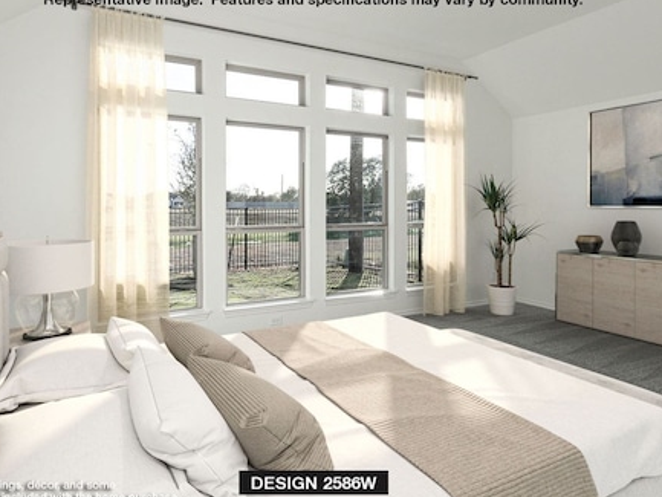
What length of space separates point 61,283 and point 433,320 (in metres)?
3.86

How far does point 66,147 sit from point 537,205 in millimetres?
5201

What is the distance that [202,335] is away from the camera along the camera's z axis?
1.85m

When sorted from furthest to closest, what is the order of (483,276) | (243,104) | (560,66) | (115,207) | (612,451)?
(483,276) → (560,66) → (243,104) → (115,207) → (612,451)

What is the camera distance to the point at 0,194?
3272 mm

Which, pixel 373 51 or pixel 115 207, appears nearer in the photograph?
pixel 115 207

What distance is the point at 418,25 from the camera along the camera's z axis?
14.8ft

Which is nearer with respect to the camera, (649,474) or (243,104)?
(649,474)

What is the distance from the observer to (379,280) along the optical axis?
5308 millimetres

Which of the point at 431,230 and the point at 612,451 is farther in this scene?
the point at 431,230

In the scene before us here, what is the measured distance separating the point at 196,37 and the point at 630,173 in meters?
4.49

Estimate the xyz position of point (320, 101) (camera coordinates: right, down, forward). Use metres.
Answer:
(-0.11, -1.46, 4.62)

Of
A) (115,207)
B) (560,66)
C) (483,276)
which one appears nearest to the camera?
(115,207)

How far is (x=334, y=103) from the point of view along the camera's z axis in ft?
15.9

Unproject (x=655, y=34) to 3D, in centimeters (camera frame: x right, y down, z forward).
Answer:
(285, -189, 421)

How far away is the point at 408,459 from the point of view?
1350 millimetres

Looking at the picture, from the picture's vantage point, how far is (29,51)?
3316 mm

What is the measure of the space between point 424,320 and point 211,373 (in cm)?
393

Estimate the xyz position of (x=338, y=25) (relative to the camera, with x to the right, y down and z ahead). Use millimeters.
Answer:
(68, -2133, 4439)

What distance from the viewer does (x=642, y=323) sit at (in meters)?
4.41

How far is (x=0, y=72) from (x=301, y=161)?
2.56 meters

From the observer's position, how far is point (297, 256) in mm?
4781

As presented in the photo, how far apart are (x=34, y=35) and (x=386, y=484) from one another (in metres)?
3.81
